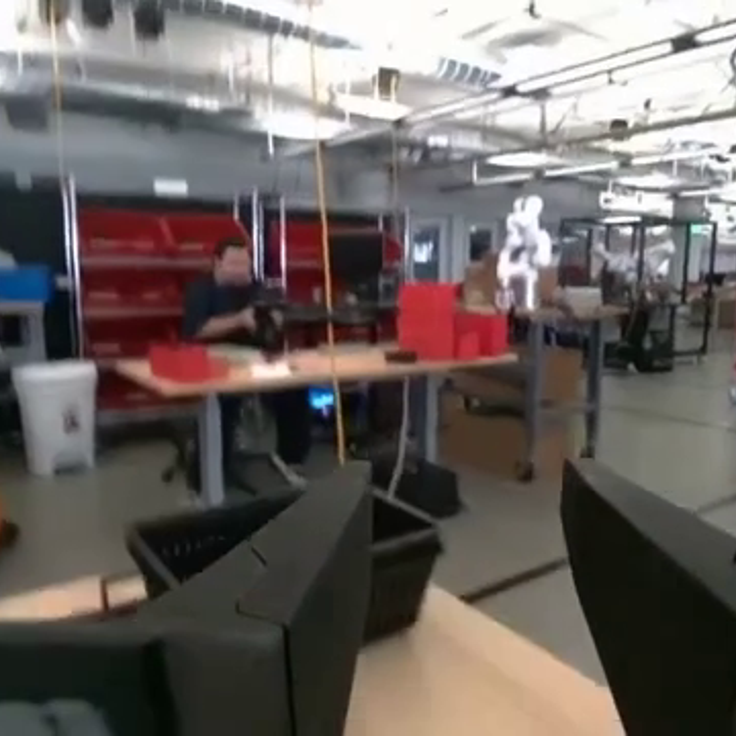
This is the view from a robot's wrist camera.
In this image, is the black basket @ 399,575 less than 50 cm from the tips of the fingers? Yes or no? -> Yes.
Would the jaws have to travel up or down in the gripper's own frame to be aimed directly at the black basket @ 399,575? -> Down.
